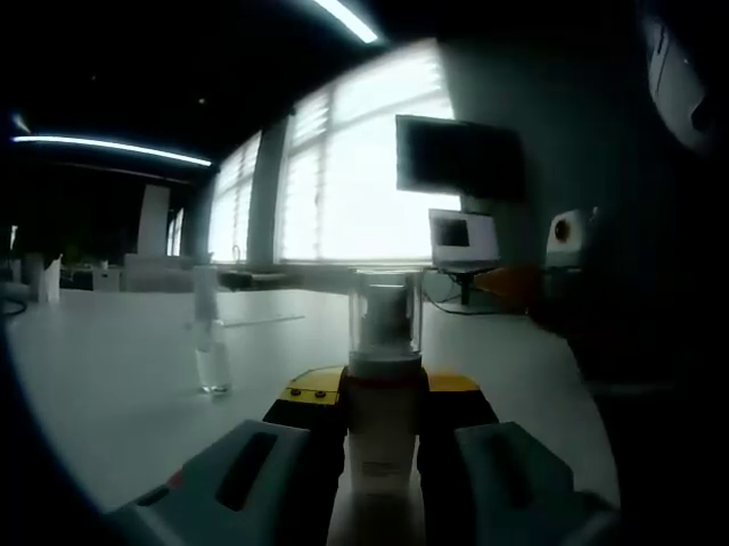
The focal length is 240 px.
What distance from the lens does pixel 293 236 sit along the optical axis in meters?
2.093

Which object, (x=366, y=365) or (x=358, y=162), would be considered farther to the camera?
(x=358, y=162)

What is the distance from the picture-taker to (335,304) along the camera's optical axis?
2.656 ft

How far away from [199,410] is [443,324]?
0.482 metres

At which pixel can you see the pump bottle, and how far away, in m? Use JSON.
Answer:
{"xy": [381, 427], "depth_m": 0.083}

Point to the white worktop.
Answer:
(103, 377)

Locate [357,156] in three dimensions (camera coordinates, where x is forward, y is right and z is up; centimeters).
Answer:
(173.7, -11.0, 82.9)

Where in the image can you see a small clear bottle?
(210, 340)

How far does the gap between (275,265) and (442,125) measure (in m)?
1.822

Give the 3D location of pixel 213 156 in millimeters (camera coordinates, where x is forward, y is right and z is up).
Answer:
(3321, -2837, 1921)

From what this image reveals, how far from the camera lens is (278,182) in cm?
224.0

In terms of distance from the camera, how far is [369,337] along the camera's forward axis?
8.8 centimetres

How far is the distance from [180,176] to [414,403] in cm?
534.2

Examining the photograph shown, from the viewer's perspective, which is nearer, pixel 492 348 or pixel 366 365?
pixel 366 365

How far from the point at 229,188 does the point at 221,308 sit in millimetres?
3324

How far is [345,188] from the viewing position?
69.86 inches

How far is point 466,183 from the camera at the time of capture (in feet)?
2.993

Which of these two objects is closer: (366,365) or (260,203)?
(366,365)

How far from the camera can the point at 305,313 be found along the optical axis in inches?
24.75

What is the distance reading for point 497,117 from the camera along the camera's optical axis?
1.061m
